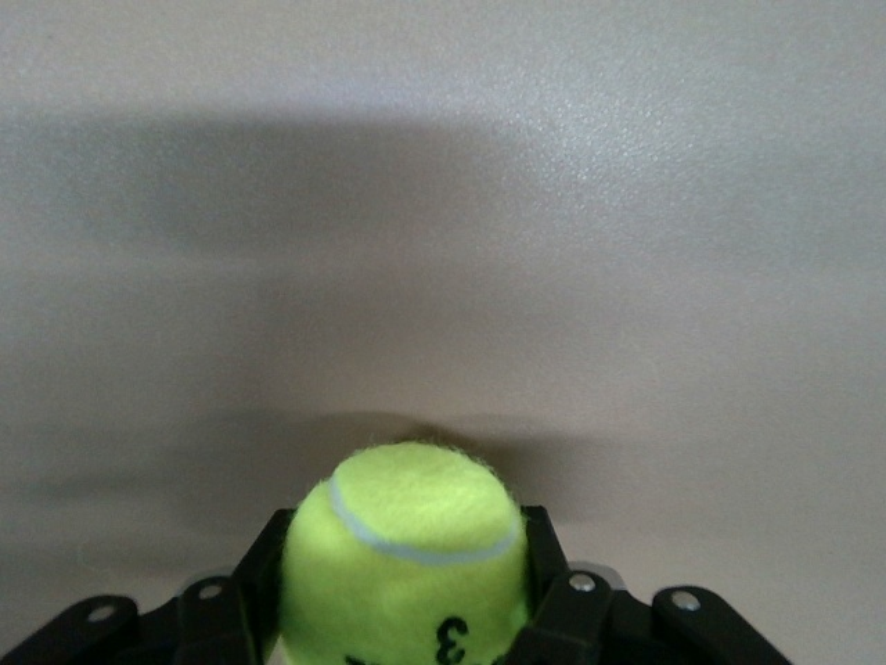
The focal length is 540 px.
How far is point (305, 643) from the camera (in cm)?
11.2
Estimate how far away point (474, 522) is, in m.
0.12
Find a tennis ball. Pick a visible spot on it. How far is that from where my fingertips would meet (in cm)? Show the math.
Where the fingertips would meet: at (411, 529), depth: about 16.4 cm
Tennis ball: at (404, 561), depth: about 11.1 cm
Ahead = object depth - fingertip depth = 11.1 - 16.4 = -5.3 cm
Right of the fingertips: about 0.2 cm
Down from the fingertips: about -1.3 cm
Distance = sqrt(ahead^2 + right^2 + down^2) = sqrt((-5.3)^2 + 0.2^2 + (-1.3)^2) = 5.5 cm
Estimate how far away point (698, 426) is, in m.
0.17
